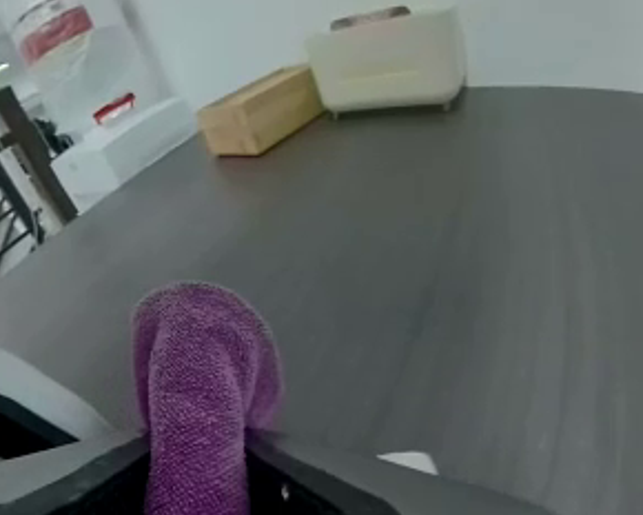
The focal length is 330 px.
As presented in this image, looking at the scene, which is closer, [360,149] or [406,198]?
[406,198]

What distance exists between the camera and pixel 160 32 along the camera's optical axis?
0.620 m

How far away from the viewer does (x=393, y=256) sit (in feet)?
0.833

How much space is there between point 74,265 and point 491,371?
0.431 meters

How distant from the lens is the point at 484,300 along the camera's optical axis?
0.208 meters

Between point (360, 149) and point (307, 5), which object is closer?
point (360, 149)

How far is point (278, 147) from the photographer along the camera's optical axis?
1.600 ft

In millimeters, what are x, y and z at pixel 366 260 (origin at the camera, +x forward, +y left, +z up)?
(256, -33, -2)

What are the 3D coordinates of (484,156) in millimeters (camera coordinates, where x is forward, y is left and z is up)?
(345, -168, 99)

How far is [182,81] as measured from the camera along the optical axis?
68.7cm

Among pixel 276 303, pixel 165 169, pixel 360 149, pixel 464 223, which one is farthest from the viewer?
pixel 165 169

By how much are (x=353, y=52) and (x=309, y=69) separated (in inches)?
4.19

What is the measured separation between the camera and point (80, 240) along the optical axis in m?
0.398

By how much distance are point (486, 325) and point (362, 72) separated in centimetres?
38.5

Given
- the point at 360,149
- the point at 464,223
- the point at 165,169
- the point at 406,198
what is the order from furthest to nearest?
the point at 165,169 > the point at 360,149 > the point at 406,198 > the point at 464,223

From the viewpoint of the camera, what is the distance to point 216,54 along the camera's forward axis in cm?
62.5

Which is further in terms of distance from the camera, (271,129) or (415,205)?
(271,129)

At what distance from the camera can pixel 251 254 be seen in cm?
28.8

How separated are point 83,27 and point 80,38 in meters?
0.024

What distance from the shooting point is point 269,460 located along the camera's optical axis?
0.079 metres

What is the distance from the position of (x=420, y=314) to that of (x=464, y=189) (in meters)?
0.148

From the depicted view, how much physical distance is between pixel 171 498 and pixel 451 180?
32.1cm

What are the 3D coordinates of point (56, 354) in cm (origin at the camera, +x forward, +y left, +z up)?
(22.0, 22.2, -8.7)
